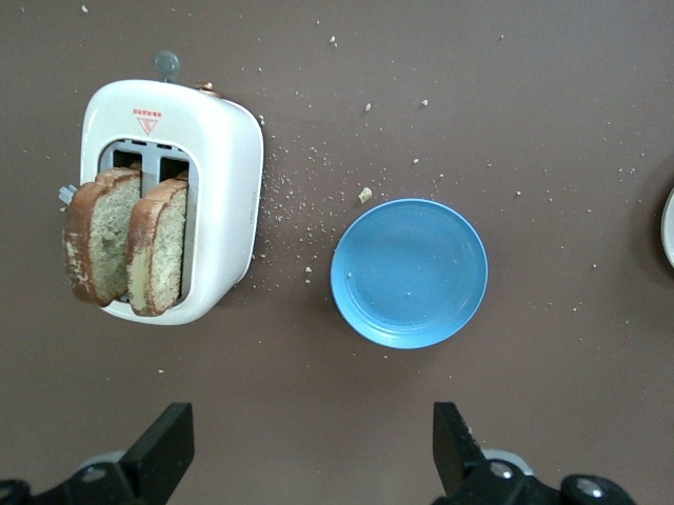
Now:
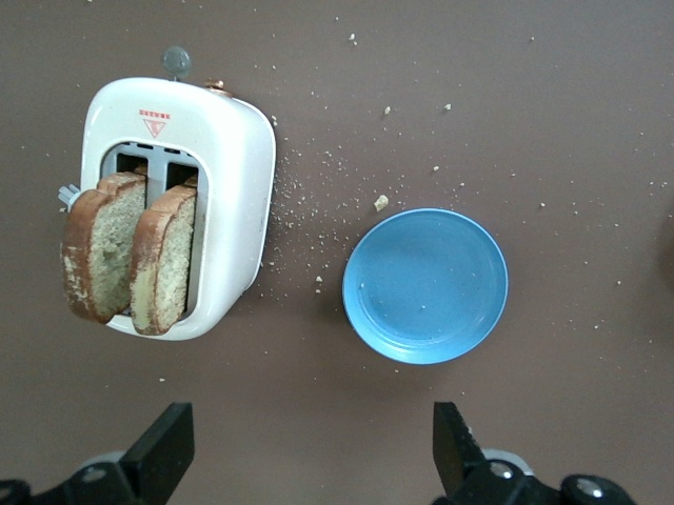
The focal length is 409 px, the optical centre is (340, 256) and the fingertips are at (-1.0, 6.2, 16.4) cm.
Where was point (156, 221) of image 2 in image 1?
[150, 208]
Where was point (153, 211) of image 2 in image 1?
[147, 200]
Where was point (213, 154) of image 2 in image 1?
[202, 148]
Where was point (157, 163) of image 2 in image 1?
[150, 158]
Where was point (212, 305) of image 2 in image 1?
[205, 291]
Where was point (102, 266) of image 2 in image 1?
[101, 252]
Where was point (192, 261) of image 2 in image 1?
[185, 249]
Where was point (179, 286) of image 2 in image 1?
[173, 272]
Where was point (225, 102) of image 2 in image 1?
[214, 101]
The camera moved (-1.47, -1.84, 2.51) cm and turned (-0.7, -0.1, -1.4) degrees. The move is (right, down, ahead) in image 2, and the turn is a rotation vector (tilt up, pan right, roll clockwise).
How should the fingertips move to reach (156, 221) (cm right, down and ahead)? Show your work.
Match in image 1: (150, 208)
Lens distortion: small
With the camera's turn undone = (150, 208) rotated by (0.7, 0.1, 1.4) degrees = (152, 198)
Shift in y = 198 - 221 = -23 px
Pixels from centre = 198 - 256 = -58 px
Depth = (focal length · move down - pixels from centre · move ahead) / shift = (409 · (-1.84) - (-58) · 2.51) / (-23) = (-752.56 - (-145.58)) / (-23) = -606.98 / (-23) = 26.4 cm
Right of the camera = (x - centre x) · depth / focal length = (156 - 340) · 26.4 / 409 = -11.9 cm
Down from the camera = (y - centre y) · depth / focal length = (221 - 256) · 26.4 / 409 = -2.3 cm
Offset = (right, down, depth) - fingertips = (-11.9, -2.3, 26.4) - (-1.0, 6.2, 16.4) = (-10.9, -8.5, 10.0) cm
Between the fingers? no
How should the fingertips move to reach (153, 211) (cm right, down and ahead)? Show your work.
Match in image 1: (147, 200)
Lens distortion: small
With the camera's turn undone = (147, 200) rotated by (0.7, 0.1, 1.4) degrees = (149, 190)
Shift in y = 190 - 211 = -21 px
Pixels from centre = 190 - 256 = -66 px
Depth = (focal length · move down - pixels from centre · move ahead) / shift = (409 · (-1.84) - (-66) · 2.51) / (-21) = (-752.56 - (-165.66)) / (-21) = -586.9 / (-21) = 27.9 cm
Right of the camera = (x - centre x) · depth / focal length = (153 - 340) · 27.9 / 409 = -12.8 cm
Down from the camera = (y - centre y) · depth / focal length = (211 - 256) · 27.9 / 409 = -3.1 cm
Offset = (right, down, depth) - fingertips = (-12.8, -3.1, 27.9) - (-1.0, 6.2, 16.4) = (-11.8, -9.3, 11.5) cm
Between the fingers? no
